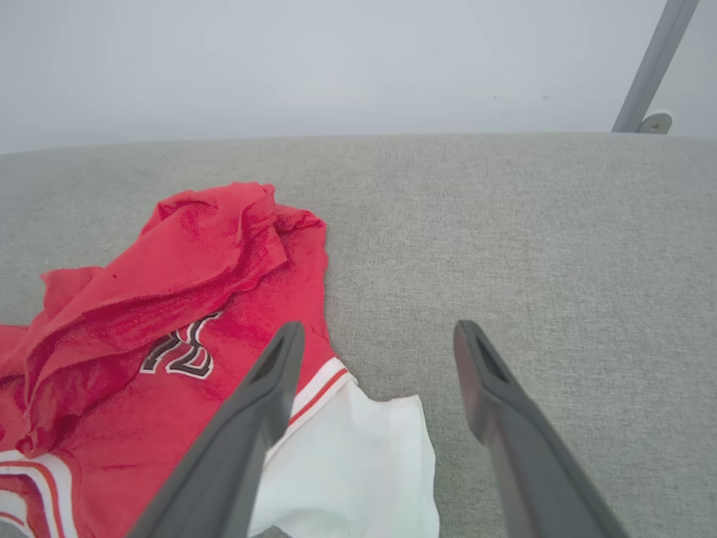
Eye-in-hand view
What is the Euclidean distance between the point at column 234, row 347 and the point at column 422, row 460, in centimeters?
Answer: 13.9
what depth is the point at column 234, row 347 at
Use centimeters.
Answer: 25.2
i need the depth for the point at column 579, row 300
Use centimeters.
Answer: 25.3
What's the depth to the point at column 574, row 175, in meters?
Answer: 0.330
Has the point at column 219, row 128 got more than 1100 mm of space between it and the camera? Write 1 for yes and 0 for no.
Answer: 0
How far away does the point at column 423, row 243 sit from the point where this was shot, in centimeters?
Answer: 29.4
